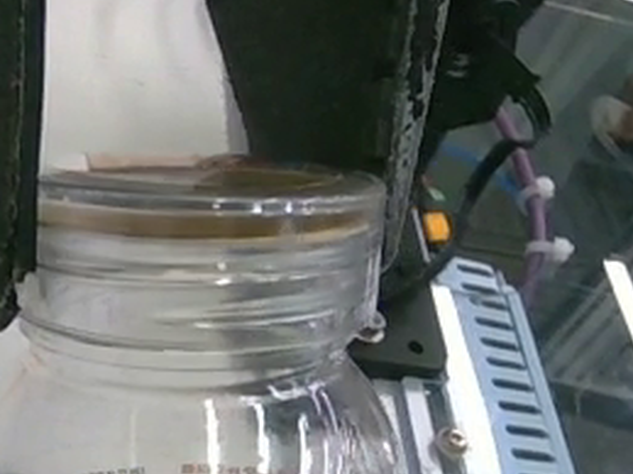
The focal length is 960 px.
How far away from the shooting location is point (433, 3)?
11.1 cm

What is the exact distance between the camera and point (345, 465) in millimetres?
99

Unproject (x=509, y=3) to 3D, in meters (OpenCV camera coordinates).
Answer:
(0.061, -0.074, 0.335)

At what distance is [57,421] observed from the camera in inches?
3.68

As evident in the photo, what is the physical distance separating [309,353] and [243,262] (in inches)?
0.52

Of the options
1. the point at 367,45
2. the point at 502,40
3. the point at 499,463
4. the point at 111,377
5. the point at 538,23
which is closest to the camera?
the point at 111,377

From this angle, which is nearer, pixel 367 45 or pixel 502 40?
pixel 367 45

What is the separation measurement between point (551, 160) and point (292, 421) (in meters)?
0.449

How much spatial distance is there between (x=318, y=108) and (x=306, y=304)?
3.3 centimetres

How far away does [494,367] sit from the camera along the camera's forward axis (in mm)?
396

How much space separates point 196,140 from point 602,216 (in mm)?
210

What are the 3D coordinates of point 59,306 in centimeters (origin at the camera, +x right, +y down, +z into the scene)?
(-2.5, 0.7, 9.1)

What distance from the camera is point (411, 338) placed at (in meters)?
0.383

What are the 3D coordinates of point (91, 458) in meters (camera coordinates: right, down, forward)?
(-0.022, 0.022, 0.091)

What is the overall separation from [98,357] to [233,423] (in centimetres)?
1.5

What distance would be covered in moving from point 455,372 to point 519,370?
3.1 cm

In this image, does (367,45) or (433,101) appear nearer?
(367,45)

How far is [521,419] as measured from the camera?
381 millimetres

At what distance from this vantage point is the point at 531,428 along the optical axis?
380 mm

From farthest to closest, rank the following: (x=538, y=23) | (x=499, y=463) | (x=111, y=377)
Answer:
(x=538, y=23)
(x=499, y=463)
(x=111, y=377)

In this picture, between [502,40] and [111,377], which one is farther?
[502,40]

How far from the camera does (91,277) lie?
0.291ft

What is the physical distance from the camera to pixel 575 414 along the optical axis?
39.5 cm
